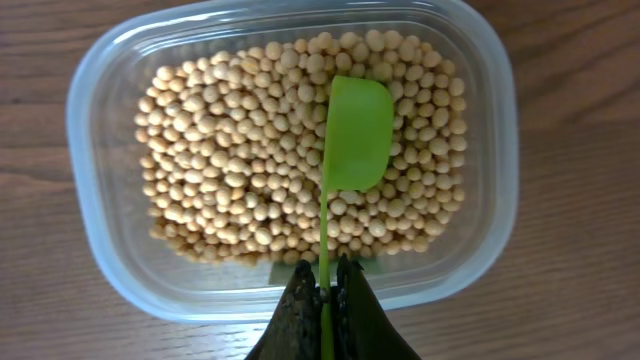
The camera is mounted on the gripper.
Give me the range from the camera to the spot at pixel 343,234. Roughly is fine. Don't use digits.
one hundred forty-three millimetres

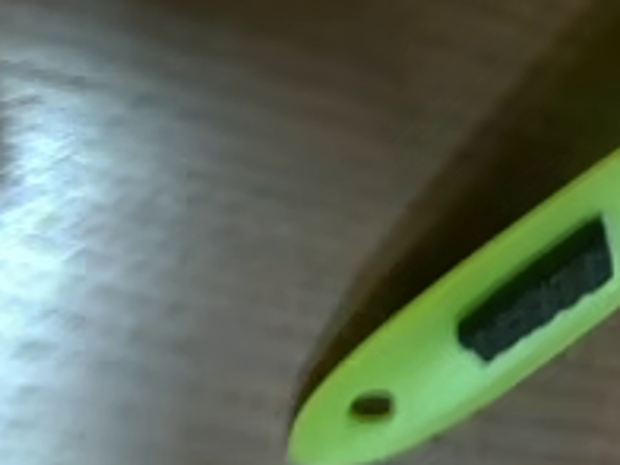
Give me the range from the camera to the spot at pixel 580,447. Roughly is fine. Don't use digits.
one hundred sixty-eight millimetres

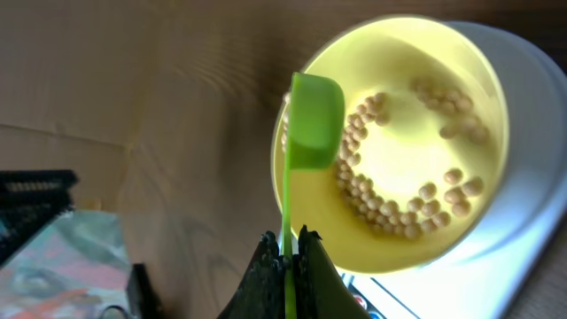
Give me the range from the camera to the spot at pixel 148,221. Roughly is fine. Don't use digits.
six hundred six millimetres

